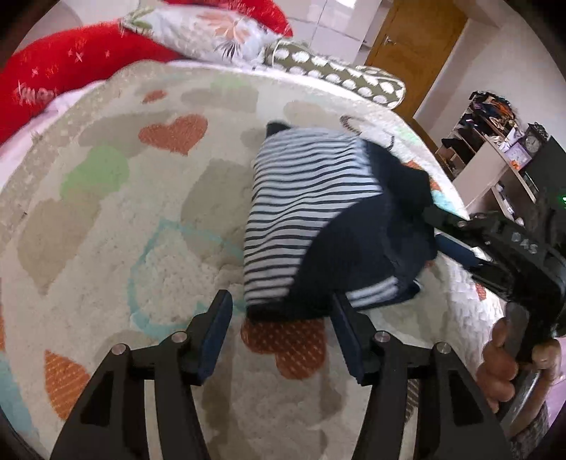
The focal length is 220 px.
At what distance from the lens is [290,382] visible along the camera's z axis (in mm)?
115

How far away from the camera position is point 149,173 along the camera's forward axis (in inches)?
6.94

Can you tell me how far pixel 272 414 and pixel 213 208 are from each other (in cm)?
15.9

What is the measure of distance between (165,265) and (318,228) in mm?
108

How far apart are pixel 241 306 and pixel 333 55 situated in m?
2.132

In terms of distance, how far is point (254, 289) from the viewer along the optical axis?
125 millimetres

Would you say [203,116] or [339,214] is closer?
[339,214]

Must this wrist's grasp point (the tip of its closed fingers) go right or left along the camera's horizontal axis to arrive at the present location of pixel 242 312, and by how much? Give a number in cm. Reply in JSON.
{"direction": "left", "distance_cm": 2.5}

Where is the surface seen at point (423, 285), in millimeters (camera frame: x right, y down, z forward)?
(144, 49, 182)

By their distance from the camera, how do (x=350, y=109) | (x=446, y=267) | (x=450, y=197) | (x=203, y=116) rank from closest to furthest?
(x=446, y=267) → (x=203, y=116) → (x=450, y=197) → (x=350, y=109)

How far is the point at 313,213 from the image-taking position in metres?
0.140

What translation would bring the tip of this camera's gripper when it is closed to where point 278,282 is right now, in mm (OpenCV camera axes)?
(-1, -9, -8)

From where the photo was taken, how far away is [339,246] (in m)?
0.134

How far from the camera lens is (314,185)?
14.8cm

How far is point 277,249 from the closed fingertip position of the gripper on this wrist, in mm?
27

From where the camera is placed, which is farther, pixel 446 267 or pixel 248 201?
pixel 446 267

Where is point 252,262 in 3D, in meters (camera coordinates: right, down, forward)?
(-0.018, 0.016, 0.135)

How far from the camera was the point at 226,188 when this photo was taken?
0.188m

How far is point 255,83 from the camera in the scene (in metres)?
0.338

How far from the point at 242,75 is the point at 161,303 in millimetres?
466

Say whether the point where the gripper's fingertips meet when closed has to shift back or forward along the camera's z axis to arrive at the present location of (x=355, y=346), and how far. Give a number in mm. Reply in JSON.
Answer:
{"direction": "back", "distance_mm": 56}

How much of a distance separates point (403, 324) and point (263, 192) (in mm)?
161

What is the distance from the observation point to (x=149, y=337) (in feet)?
0.355

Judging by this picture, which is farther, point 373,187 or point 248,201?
point 248,201

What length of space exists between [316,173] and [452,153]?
2320 millimetres

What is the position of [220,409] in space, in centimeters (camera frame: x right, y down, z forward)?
(-3.6, 10.3, 9.6)

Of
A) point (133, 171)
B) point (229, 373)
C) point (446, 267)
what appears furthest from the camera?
point (446, 267)
